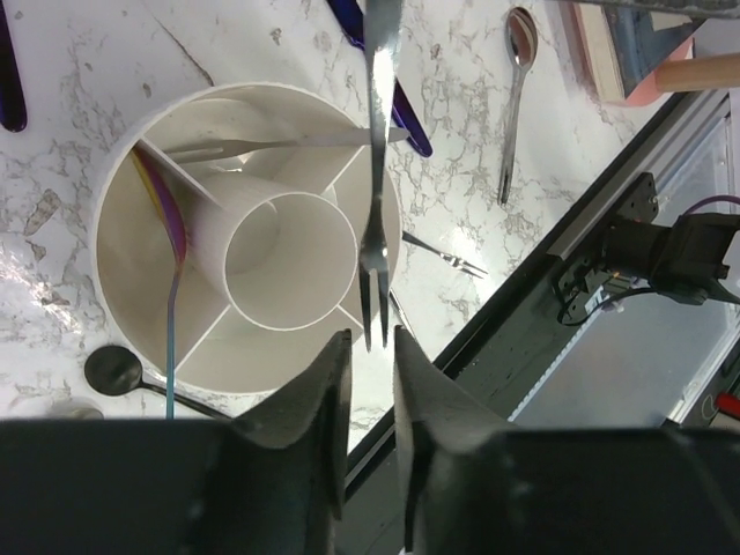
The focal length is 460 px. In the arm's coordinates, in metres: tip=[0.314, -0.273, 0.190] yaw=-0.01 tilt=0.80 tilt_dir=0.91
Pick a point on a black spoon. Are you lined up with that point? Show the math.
Black spoon: pixel (113, 372)
Spot straight below the gripper: (271, 273)
Gap right in the image ≈ -0.075 m
Gap up in the image ≈ -0.068 m
Image right, in the arm's axes = (cos(yaw), sin(yaw)) = (cos(-0.01), sin(-0.01)) = (1.000, -0.010)
Image up, in the arm's axes = (-sin(yaw), cos(yaw)) = (0.010, 1.000)
Move = gap right × image right + gap up × image up = -0.075 × (1.000, -0.010) + (-0.068) × (0.010, 1.000) = (-0.076, -0.067) m
Target = tip + move = (0.314, -0.273) + (-0.076, -0.067) = (0.238, -0.340) m
Length of the move = √((-0.076)² + (-0.067)²) = 0.101 m
Lined up (within 0.02 m)? 0.101 ≥ 0.02, so no
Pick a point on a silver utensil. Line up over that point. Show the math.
Silver utensil: pixel (520, 23)
Spot straight below the gripper: (271, 273)
Gap right in the image ≈ 0.258 m
Gap up in the image ≈ 0.165 m
Image right, in the arm's axes = (cos(yaw), sin(yaw)) = (cos(-0.01), sin(-0.01)) = (1.000, -0.010)
Image up, in the arm's axes = (-sin(yaw), cos(yaw)) = (0.010, 1.000)
Move = gap right × image right + gap up × image up = 0.258 × (1.000, -0.010) + 0.165 × (0.010, 1.000) = (0.260, 0.162) m
Target = tip + move = (0.314, -0.273) + (0.260, 0.162) = (0.574, -0.111) m
Length of the move = √(0.260² + 0.162²) = 0.306 m
Lined up before the move (within 0.02 m)? 0.306 ≥ 0.02, so no
